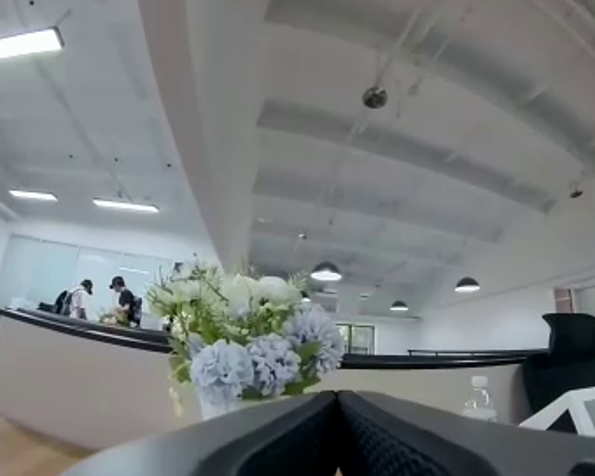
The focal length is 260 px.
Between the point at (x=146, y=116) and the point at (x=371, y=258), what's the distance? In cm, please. 491.0 cm
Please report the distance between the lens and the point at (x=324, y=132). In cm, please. 323.5 cm
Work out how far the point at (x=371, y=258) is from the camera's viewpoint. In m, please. 5.772 m
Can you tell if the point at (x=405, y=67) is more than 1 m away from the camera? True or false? true
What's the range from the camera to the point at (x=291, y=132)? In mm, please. 3194 mm
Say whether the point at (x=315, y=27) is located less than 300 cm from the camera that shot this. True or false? true
